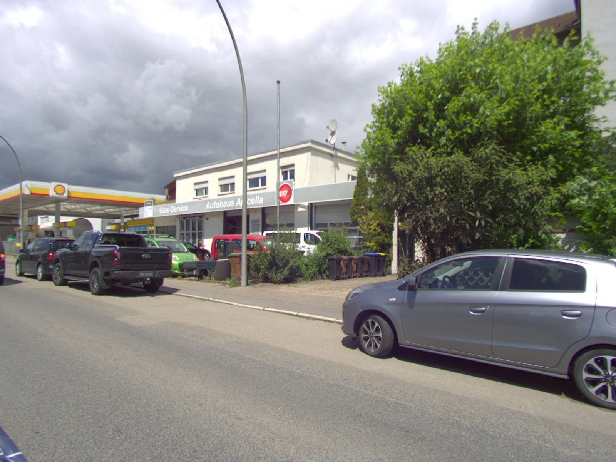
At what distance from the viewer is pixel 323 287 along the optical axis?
43.8 feet

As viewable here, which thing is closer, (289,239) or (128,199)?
(289,239)

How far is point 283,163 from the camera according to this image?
2486 cm

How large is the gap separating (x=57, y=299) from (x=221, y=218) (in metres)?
19.3

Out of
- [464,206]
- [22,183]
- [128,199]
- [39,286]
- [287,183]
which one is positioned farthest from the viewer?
[128,199]

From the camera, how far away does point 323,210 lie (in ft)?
75.4

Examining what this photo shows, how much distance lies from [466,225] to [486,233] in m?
0.55

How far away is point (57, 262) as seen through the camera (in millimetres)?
12925

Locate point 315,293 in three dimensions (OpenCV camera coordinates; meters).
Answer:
(0.21, 1.78, 11.29)

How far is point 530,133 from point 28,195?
3465 cm

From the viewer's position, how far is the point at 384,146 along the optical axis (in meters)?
10.1

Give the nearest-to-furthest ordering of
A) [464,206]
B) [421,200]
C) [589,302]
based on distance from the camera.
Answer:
[589,302] → [464,206] → [421,200]

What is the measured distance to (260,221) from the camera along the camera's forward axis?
2606cm

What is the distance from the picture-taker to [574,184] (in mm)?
8279

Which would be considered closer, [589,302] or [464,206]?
[589,302]

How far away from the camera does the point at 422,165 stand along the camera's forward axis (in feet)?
29.2

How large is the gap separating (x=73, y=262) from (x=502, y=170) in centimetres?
1221

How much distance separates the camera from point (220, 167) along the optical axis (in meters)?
28.8

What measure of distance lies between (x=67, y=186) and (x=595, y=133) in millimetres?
35644

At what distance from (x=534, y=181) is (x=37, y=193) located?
115ft

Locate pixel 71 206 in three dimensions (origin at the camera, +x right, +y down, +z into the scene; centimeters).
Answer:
(-2571, -257, 4039)

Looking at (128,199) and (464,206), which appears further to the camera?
(128,199)

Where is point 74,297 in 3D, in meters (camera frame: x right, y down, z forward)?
(-6.51, 1.78, 10.35)
